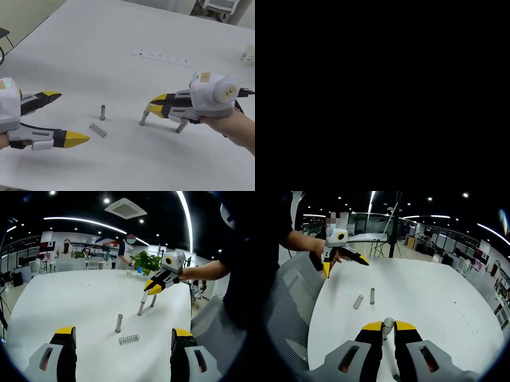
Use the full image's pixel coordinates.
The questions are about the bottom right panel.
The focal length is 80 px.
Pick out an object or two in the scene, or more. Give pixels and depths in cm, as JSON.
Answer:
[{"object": "held spring", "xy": [388, 324], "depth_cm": 11.9}]

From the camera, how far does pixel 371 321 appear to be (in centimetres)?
21.4

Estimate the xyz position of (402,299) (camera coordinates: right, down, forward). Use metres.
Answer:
(0.060, 0.051, 0.300)

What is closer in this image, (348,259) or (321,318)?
(321,318)

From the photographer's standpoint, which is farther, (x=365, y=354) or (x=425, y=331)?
(x=425, y=331)

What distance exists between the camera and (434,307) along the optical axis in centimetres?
28.0

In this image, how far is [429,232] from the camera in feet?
11.963

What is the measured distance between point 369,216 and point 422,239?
3616 millimetres

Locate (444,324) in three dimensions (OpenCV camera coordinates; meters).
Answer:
(0.207, 0.137, 0.218)

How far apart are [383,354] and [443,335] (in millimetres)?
193

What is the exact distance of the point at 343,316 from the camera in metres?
0.208

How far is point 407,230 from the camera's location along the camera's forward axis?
4.857 metres

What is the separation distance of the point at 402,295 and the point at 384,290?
7.0 centimetres

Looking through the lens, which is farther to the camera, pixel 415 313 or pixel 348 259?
pixel 348 259

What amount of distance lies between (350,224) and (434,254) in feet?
19.128

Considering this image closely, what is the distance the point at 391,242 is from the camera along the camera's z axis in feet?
1.975

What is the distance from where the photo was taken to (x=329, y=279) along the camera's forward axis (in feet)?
1.087

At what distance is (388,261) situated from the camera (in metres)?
0.569
